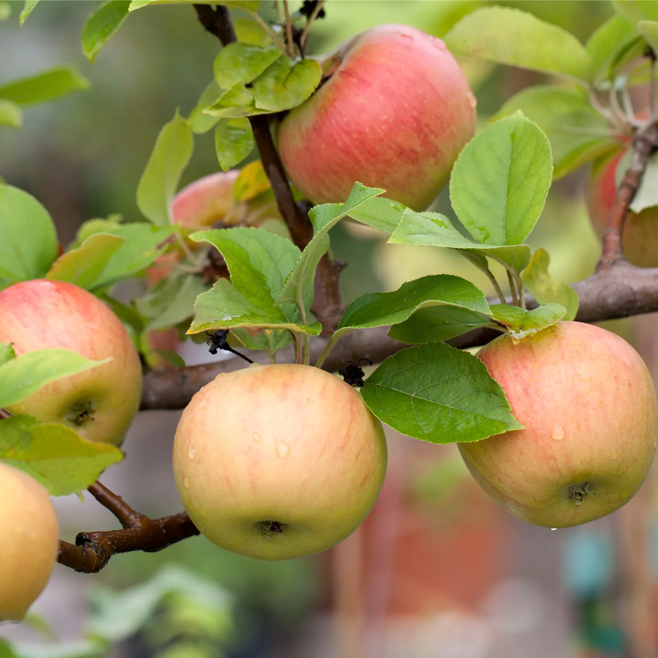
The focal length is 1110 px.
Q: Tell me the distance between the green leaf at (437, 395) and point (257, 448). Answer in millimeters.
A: 69 mm.
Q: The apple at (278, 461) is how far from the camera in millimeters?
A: 373 mm.
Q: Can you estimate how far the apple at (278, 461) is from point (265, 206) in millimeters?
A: 243 mm.
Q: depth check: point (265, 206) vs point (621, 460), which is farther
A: Point (265, 206).
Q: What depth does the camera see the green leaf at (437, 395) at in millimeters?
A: 397 mm.
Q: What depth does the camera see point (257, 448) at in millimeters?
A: 374 mm.
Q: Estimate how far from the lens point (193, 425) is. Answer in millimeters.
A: 389 mm.
